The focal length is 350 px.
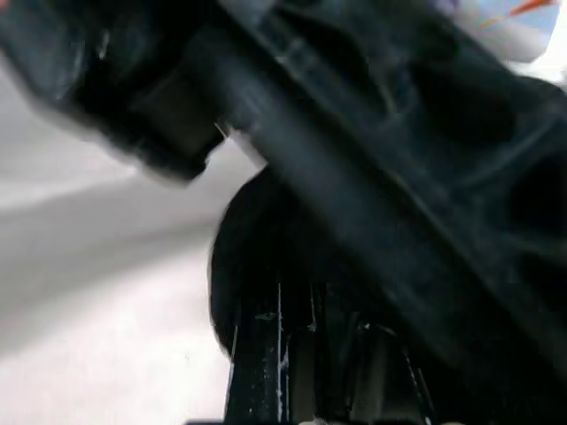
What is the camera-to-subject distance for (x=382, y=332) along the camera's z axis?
65 millimetres

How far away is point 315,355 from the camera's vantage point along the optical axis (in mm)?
64

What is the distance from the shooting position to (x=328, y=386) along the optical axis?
0.208 feet

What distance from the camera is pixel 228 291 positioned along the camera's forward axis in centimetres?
7.0

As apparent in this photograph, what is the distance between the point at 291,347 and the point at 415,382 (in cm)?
2.2

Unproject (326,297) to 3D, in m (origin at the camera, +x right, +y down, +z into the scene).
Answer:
(0.010, 0.017, 0.070)

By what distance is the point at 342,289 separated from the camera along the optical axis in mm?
70

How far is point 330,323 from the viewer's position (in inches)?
2.65

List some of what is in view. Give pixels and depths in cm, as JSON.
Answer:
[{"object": "pouch", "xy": [252, 258], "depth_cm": 7.3}]

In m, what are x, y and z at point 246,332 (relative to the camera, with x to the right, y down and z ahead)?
(-0.006, 0.022, 0.063)

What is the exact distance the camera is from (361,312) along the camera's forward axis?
2.66 inches

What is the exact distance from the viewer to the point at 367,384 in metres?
0.062
